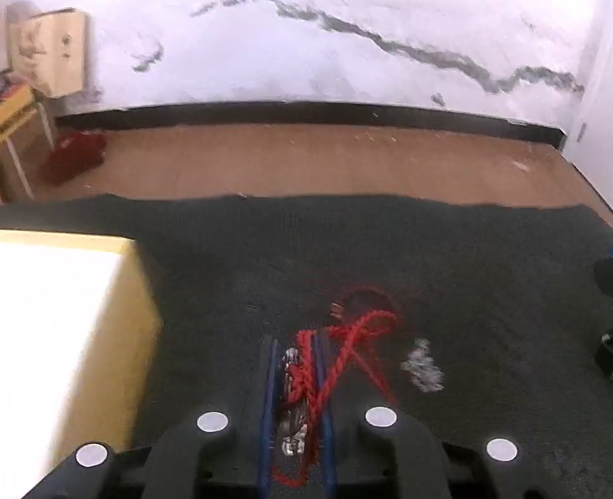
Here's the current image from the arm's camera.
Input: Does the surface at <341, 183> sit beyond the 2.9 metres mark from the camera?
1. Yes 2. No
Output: 2.
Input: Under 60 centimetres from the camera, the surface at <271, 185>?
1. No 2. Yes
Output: 1.
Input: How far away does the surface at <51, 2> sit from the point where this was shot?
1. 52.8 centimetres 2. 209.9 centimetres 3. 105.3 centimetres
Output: 3.
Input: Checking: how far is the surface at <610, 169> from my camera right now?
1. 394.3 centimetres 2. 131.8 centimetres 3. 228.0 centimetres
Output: 2.
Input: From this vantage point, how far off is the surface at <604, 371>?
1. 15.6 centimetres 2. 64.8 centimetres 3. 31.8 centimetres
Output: 3.
